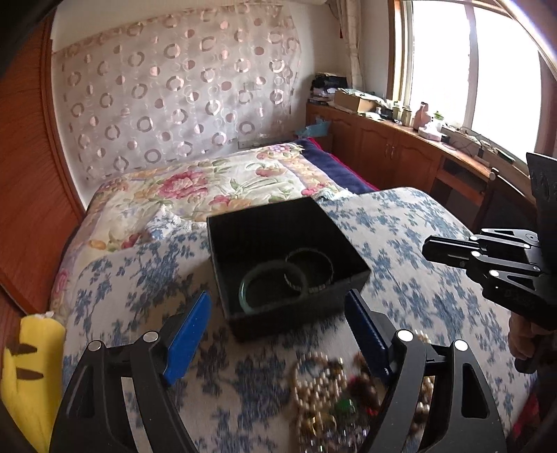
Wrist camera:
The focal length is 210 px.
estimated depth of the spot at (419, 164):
1091 millimetres
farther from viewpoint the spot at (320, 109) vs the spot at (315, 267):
The spot at (320, 109)
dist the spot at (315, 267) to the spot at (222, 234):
111 millimetres
